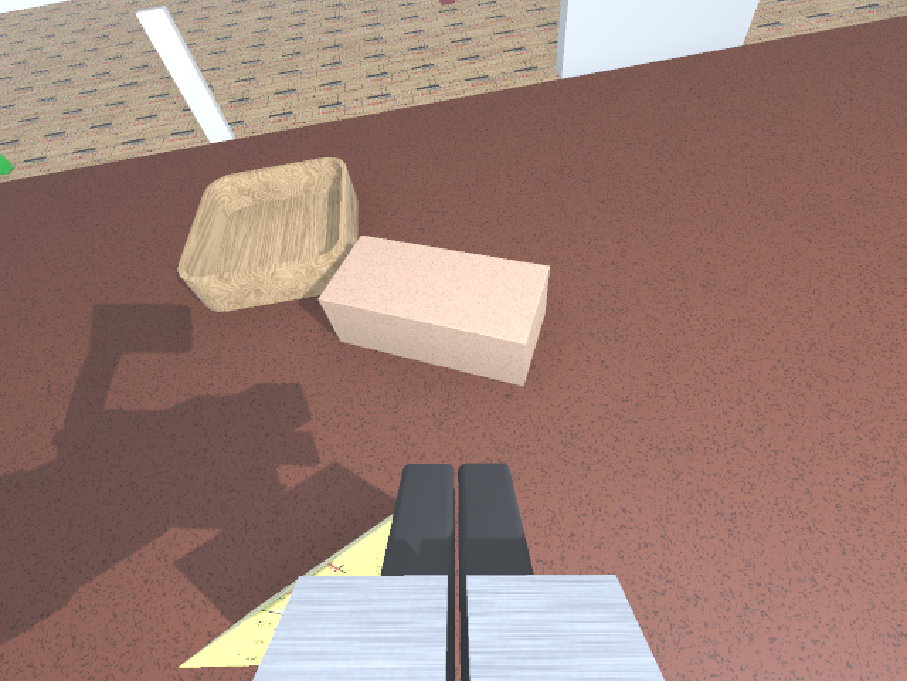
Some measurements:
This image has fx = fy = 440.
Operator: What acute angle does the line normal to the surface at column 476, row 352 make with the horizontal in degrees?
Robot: 0°
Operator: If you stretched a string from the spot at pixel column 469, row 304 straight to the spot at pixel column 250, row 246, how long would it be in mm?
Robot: 258 mm
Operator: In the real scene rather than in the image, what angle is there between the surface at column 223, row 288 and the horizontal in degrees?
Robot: 90°
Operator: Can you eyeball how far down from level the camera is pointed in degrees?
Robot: 54°
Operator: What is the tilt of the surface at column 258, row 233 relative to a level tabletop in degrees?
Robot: 0°
